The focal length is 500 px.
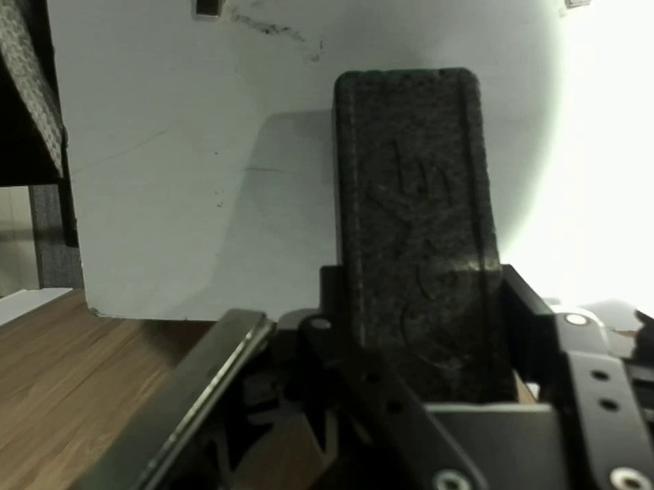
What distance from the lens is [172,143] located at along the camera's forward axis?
22.1cm

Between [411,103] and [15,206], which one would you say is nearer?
[411,103]

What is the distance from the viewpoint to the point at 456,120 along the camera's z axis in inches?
6.40

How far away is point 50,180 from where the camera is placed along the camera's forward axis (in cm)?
28.2

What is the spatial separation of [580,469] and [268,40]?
0.619ft

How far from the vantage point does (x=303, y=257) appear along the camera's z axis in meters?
0.224

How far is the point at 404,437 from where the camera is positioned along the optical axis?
0.260ft

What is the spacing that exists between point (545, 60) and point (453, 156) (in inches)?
2.93

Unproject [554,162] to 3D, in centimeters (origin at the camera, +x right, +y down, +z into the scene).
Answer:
(9.4, -3.4, 20.4)

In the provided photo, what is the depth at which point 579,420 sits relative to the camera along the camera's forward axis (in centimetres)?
8.5

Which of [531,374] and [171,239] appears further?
[171,239]

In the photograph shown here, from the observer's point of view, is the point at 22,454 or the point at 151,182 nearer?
the point at 151,182

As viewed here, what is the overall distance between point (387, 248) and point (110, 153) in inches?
5.67

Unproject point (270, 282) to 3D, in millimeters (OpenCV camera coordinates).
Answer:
(-26, 17, 228)

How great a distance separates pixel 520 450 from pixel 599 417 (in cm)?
1.5

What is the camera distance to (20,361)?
861 millimetres

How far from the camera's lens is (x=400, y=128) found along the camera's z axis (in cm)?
16.2

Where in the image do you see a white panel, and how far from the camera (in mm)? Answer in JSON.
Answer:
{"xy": [169, 218], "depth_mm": 228}

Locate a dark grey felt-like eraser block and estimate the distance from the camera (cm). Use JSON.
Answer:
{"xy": [411, 170], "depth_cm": 15.8}
